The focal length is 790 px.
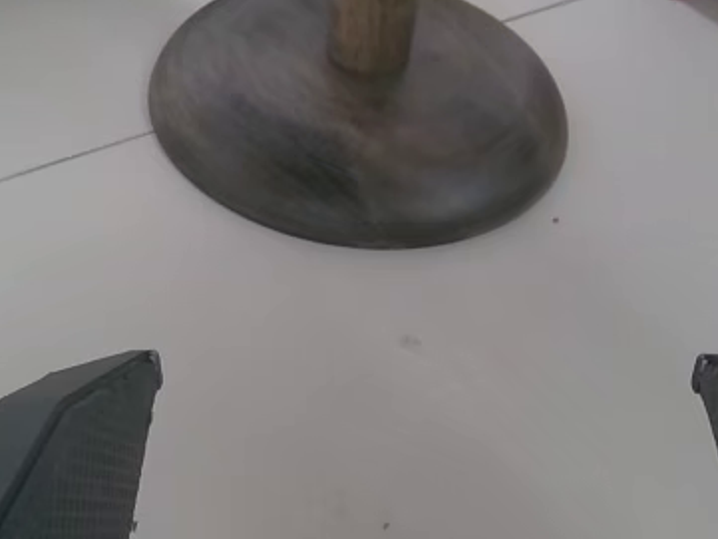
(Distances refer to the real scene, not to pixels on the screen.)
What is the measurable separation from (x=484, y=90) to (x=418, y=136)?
42 mm

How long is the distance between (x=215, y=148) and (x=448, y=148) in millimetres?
80

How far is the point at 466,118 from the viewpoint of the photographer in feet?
0.946

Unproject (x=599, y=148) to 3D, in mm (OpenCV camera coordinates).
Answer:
(93, -47, 307)

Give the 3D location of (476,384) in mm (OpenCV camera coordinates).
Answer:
(33, 33, 222)

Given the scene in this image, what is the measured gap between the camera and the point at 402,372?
0.733 feet

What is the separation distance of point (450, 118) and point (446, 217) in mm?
44

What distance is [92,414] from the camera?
0.080 meters

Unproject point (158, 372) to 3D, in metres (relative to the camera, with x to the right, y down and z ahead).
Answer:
(-0.027, 0.014, 0.104)

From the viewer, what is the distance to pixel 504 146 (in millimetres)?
284

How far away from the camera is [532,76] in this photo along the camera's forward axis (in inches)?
12.52

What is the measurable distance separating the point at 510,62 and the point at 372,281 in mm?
126

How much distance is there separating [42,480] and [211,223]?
0.196 meters

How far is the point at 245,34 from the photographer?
30.6 centimetres

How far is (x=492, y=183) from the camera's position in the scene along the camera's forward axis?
0.892 ft

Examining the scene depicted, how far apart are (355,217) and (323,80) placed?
0.061m

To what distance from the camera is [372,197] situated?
0.861ft

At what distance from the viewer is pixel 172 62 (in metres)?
0.304
